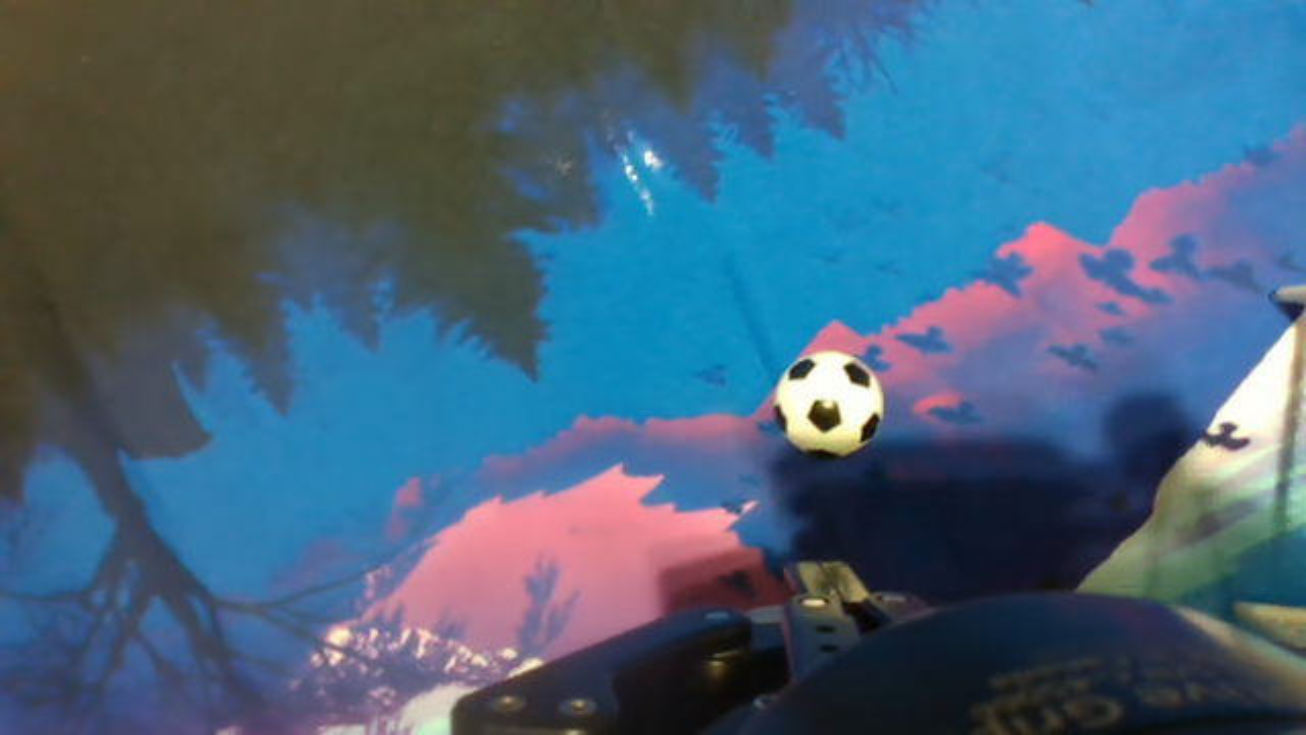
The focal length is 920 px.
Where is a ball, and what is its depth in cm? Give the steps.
Pixel: (827, 390)
Endpoints: (774, 404), (882, 404)
Size in the image = 882 - 774 = 108 px
Actual size ~ 3.4 cm
Depth = focal length * actual size / size in the image = 920 * 3.4 / 108 = 29.0 cm
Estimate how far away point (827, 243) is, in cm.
31.9
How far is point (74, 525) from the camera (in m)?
0.339
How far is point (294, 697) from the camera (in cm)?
34.0
